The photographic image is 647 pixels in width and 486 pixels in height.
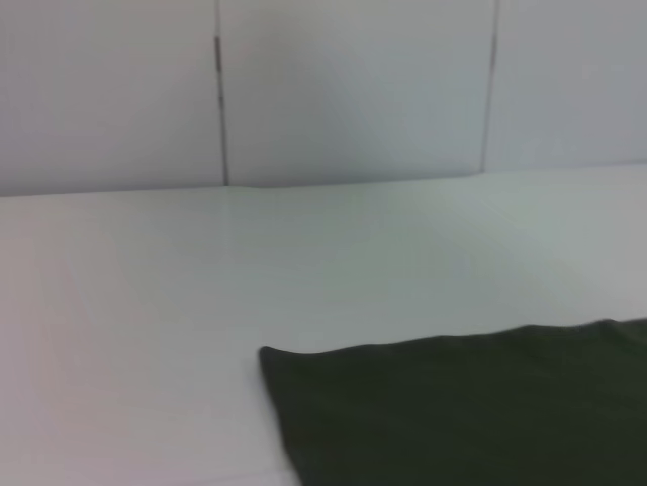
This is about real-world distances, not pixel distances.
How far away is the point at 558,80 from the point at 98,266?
718 millimetres

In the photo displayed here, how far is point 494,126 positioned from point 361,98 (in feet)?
0.705

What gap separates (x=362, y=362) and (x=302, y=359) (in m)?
0.041

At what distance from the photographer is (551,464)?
1.086 ft

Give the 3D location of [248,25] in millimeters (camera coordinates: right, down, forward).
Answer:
(-90, -290, 813)

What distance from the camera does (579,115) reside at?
3.166 feet

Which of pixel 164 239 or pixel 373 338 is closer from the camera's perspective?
pixel 373 338

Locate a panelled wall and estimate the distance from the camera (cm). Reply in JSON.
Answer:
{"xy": [354, 91], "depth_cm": 86.8}

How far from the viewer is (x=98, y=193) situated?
833mm

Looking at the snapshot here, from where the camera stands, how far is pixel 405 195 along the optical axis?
842 mm

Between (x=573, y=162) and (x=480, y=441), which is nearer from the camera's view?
(x=480, y=441)

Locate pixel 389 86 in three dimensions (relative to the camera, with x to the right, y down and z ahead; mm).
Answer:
(103, -227, 876)

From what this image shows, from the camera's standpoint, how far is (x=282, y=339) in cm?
45.9

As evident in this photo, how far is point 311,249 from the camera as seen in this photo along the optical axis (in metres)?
0.642

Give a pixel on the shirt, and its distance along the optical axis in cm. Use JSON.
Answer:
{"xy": [455, 406], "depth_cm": 37.9}

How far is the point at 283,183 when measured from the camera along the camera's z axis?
891mm

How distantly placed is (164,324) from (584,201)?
591 millimetres

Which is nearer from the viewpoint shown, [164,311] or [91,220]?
[164,311]

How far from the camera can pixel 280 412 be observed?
37.0 cm
